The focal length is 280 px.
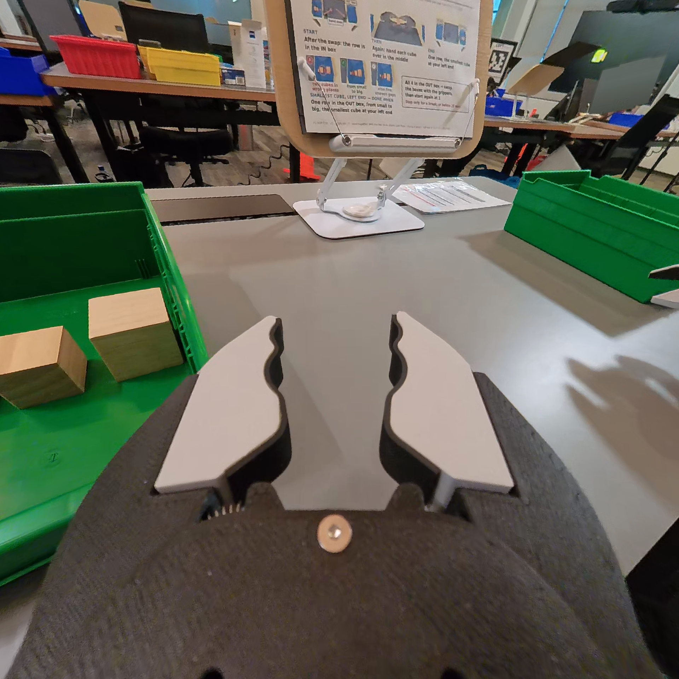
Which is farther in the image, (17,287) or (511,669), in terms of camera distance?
(17,287)

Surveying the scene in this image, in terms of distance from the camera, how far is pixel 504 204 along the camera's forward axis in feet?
2.309

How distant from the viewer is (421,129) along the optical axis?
0.412 meters

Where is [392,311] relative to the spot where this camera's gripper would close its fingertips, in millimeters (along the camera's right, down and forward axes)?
(65, -25, 205)

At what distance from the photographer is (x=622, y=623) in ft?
0.140

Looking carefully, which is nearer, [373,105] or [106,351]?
[106,351]

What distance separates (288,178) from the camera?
9.759 feet

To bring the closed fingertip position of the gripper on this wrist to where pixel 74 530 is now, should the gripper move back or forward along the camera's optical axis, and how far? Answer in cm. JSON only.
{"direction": "back", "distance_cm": 9.0}

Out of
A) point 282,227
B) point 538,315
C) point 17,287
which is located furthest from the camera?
point 282,227

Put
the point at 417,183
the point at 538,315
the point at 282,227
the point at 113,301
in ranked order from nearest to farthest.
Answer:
the point at 113,301
the point at 538,315
the point at 282,227
the point at 417,183

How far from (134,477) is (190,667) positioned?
0.038 metres

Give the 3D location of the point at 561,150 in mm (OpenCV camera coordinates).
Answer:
(2033, -1729, 2606)

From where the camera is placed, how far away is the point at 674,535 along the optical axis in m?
0.230

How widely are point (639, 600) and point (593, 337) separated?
256 millimetres

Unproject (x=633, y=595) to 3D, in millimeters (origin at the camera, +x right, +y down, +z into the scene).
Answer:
(259, 225, 251)

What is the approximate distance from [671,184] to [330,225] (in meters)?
4.382

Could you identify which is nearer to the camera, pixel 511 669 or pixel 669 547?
pixel 511 669

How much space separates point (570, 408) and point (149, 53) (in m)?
1.851

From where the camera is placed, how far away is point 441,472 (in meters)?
0.063

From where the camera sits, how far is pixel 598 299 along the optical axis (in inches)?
16.54

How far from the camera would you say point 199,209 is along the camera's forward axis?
506mm

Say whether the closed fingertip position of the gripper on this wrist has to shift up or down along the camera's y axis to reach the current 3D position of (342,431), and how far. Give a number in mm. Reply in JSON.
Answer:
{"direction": "down", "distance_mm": 84}

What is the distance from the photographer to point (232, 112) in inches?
58.93

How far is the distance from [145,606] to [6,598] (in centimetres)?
19.4

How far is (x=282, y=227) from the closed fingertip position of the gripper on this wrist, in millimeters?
402

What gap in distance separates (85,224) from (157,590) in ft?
1.190

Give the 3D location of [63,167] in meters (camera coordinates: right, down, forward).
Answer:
(-2.405, -1.504, 2.485)
